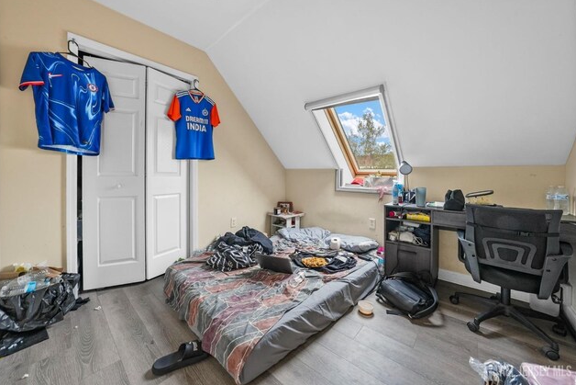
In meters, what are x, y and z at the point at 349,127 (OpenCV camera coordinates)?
(0.83, -0.87, 3.14)

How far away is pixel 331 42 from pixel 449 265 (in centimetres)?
253

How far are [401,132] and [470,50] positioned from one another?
35.1 inches

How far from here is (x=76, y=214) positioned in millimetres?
2058

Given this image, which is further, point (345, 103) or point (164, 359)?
point (345, 103)

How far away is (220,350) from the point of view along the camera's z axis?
1300 mm

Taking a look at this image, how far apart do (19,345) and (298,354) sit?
1.76 metres

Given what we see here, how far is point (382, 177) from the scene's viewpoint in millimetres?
3063

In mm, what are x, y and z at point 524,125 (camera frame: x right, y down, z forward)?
(1931, -549, 1924)

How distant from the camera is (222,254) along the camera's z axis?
7.34 feet

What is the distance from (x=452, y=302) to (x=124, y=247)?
3.07 m

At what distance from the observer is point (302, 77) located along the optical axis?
8.54 feet

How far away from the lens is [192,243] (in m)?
2.82

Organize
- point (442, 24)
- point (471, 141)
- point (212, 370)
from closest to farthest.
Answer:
point (212, 370) < point (442, 24) < point (471, 141)

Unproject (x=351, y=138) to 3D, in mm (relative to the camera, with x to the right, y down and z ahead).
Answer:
(874, -745, 3217)

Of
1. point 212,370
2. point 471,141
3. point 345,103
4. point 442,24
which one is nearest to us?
point 212,370

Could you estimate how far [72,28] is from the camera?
199 centimetres

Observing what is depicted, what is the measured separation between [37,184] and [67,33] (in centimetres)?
129

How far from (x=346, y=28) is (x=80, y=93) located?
7.54ft

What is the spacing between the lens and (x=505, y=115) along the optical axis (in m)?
1.93

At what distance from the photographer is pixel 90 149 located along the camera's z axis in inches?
78.5

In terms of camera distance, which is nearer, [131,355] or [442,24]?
[131,355]

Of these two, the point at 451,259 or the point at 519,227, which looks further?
the point at 451,259
